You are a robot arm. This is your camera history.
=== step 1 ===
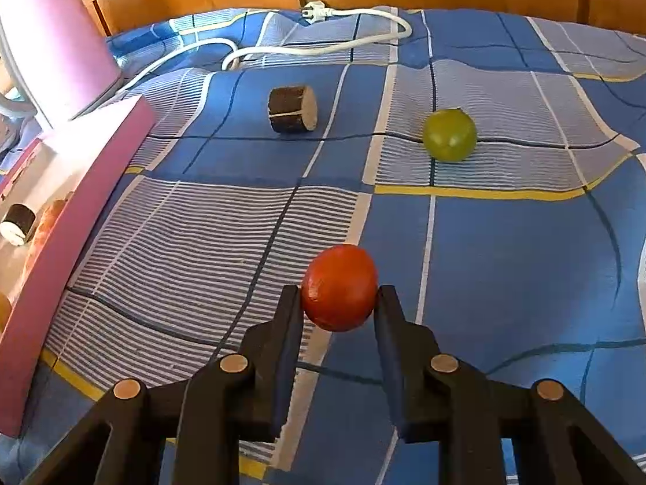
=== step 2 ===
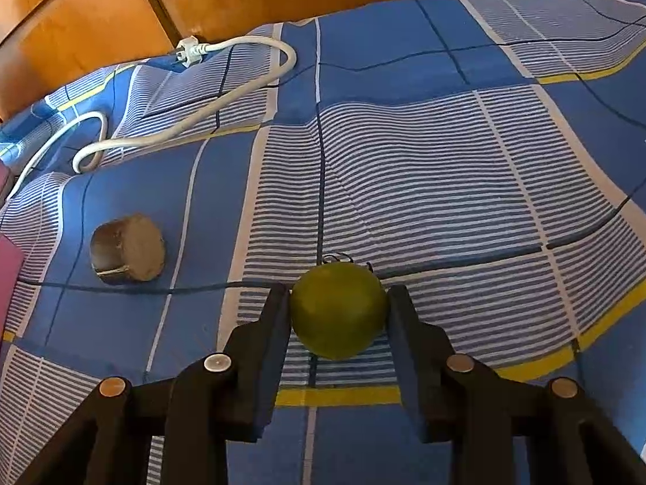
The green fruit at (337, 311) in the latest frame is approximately 3.3cm in width.
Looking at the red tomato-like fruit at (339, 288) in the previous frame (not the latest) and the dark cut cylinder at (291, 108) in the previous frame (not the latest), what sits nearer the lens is the red tomato-like fruit.
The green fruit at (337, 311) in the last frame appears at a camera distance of 10.5cm.
